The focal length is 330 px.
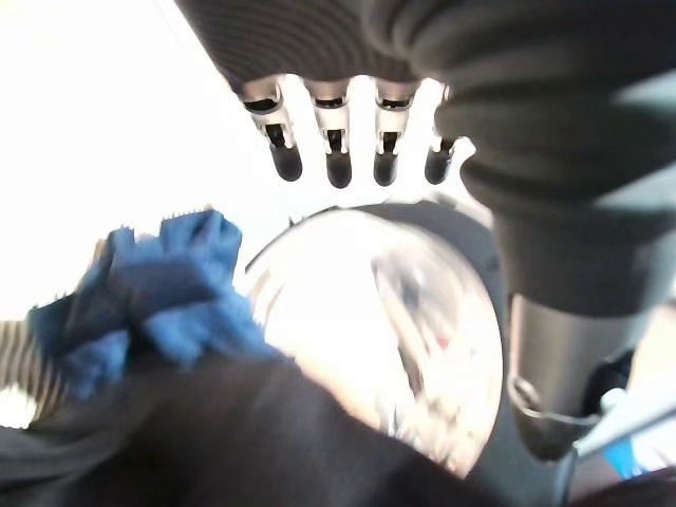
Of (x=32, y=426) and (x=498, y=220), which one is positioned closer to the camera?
(x=498, y=220)

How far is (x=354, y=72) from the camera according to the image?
7.9 cm

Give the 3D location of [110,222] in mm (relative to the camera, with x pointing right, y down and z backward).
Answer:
(-196, -43, -275)

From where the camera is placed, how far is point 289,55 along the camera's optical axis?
0.247 ft

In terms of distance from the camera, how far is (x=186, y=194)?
339 mm

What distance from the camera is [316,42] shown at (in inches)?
2.79

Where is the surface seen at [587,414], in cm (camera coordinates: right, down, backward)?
(6.1, 3.5, -8.3)

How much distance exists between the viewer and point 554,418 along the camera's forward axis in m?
0.087

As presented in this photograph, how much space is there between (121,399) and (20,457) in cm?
4.0

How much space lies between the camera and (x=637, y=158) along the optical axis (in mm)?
49

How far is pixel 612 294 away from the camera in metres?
0.063

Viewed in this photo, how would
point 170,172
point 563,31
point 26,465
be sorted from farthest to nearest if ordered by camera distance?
point 170,172 > point 26,465 > point 563,31

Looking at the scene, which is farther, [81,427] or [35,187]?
[35,187]

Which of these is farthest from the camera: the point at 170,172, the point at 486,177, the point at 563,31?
the point at 170,172

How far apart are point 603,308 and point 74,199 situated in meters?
0.328

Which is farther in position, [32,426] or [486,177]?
[32,426]

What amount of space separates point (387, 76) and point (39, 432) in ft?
0.661

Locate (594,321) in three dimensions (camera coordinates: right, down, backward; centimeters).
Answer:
(5.1, 1.0, -6.7)

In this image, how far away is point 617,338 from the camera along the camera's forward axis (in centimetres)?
6.8

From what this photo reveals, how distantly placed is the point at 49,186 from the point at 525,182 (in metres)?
0.312

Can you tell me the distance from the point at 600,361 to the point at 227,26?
107 mm

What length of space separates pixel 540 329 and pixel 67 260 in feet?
0.950

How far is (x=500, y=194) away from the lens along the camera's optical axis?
0.207 feet
